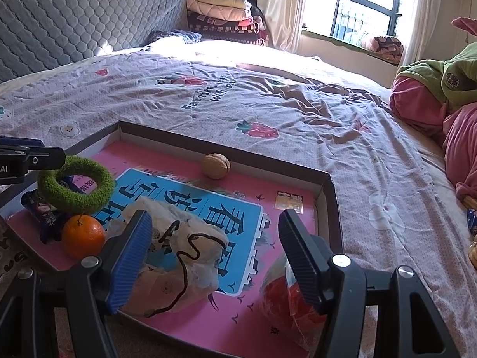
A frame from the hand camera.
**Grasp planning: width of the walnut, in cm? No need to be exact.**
Roughly 4 centimeters.

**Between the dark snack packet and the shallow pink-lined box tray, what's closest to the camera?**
The dark snack packet is nearer the lens.

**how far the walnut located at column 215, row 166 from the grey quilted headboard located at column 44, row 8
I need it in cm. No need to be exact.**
approx 85 centimeters

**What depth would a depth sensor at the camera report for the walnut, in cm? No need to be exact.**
About 28 centimeters.

